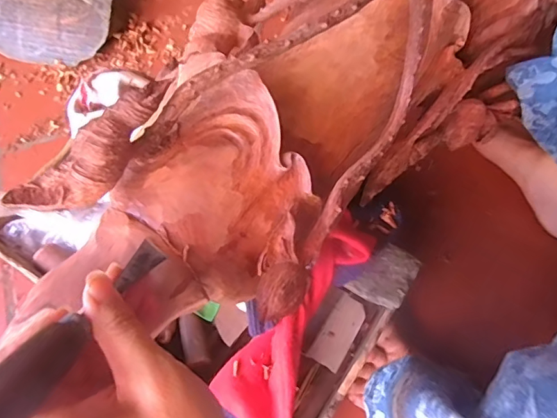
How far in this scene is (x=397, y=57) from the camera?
1.258 feet

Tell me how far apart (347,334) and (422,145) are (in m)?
0.207

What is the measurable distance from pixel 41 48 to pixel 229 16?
0.429 meters

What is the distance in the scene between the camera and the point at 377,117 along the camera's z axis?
36.8 centimetres

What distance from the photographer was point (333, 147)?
0.338 metres

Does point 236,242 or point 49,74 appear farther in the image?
point 49,74

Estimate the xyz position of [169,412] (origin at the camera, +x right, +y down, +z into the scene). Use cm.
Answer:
(-4.6, 8.6, 19.8)

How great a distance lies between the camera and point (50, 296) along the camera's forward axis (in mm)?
260

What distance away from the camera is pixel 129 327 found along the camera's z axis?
21.5 cm

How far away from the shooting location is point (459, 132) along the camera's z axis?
46.3cm

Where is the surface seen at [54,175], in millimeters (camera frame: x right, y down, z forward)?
(-123, -18, 254)

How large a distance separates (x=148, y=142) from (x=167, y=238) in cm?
6.0

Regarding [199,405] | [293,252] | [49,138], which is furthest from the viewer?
[49,138]

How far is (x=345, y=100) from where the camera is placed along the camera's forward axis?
1.154 ft

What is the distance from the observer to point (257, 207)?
0.296m

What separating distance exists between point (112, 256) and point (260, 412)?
226 millimetres

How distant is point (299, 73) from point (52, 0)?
501 millimetres

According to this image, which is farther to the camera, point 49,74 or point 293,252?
point 49,74

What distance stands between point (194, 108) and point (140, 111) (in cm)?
5.1

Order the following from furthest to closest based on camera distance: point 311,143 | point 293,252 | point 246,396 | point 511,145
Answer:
1. point 511,145
2. point 246,396
3. point 311,143
4. point 293,252

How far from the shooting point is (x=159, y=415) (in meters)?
0.197

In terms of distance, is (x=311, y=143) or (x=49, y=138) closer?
(x=311, y=143)

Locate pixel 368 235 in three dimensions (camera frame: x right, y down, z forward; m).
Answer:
(0.084, 0.025, 0.425)
